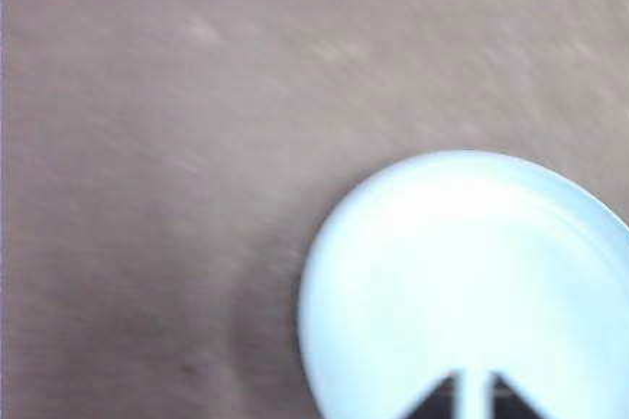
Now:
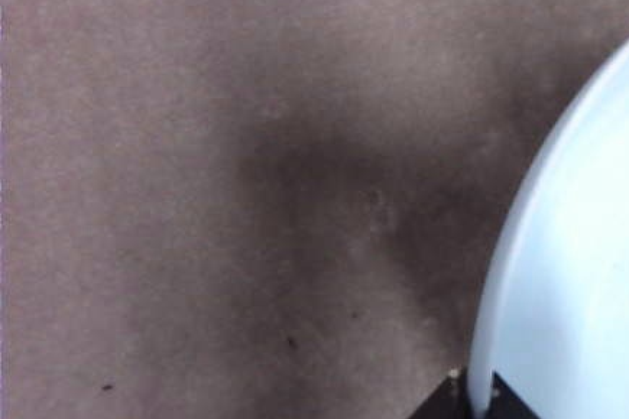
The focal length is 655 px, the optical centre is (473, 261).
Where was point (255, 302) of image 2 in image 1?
[158, 334]
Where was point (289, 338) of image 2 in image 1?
[192, 369]
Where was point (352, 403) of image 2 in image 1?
out of view
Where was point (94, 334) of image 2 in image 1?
out of view
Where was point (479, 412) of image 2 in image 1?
on the gripper
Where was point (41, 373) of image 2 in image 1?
out of view
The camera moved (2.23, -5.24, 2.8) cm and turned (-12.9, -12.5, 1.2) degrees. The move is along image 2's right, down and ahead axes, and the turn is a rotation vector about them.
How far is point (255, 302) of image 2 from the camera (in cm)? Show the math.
In image 1: (158, 334)
Lens distortion: small
With the camera's turn undone = (158, 334) rotated by (12.9, 12.5, -1.2) degrees = (320, 190)
Parallax in y = 190 − 302 = -112 px
Pixels from centre = 190 − 261 = -71 px
Depth = (focal length × move down − pixels from centre × move ahead) ÷ parallax = (655 × (-5.24) − (-71) × 2.8) ÷ (-112) = (-3432.2 − (-198.8)) ÷ (-112) = -3233.4 ÷ (-112) = 28.9 cm
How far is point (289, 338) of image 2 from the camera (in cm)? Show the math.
In image 1: (192, 369)
Lens distortion: small
With the camera's turn undone = (192, 369) rotated by (12.9, 12.5, -1.2) degrees = (352, 222)
Parallax in y = 222 − 338 = -116 px
Pixels from centre = 222 − 261 = -39 px
Depth = (focal length × move down − pixels from centre × move ahead) ÷ parallax = (655 × (-5.24) − (-39) × 2.8) ÷ (-116) = (-3432.2 − (-109.2)) ÷ (-116) = -3323 ÷ (-116) = 28.6 cm
